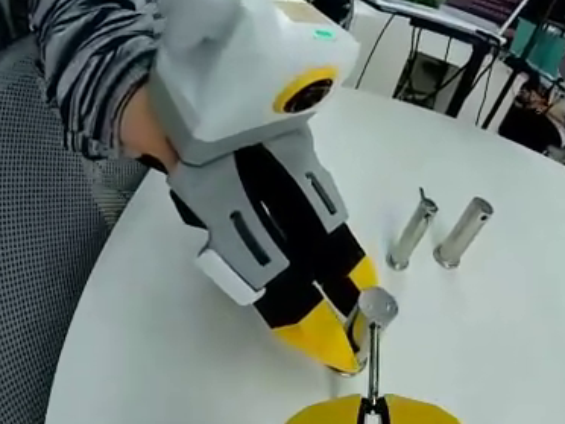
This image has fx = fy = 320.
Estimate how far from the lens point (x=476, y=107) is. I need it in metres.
1.706 m or so.
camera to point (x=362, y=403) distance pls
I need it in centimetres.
Depth: 9.6 cm.
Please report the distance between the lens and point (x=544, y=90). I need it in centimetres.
Maybe 154.7 cm.
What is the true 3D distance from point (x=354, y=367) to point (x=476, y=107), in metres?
~2.091 m
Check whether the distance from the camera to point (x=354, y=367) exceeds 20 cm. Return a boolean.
False
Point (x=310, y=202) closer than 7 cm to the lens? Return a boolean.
False
